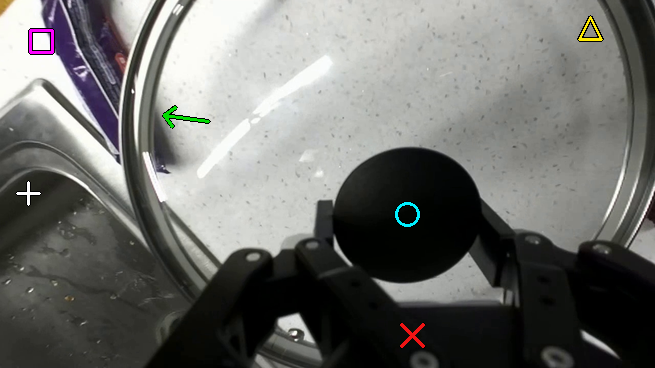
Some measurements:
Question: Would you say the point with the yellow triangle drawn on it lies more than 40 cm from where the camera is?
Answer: No.

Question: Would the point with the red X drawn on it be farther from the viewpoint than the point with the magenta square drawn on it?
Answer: No.

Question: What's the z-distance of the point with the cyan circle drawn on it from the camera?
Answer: 14.5 cm.

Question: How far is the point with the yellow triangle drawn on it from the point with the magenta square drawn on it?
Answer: 36.3 cm.

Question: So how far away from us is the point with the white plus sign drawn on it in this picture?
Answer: 40.1 cm.

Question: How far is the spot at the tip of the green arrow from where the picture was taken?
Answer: 27.5 cm.

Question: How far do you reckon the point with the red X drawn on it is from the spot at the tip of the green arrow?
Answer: 25.5 cm.

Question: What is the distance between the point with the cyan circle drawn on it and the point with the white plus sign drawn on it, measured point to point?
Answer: 43.7 cm.

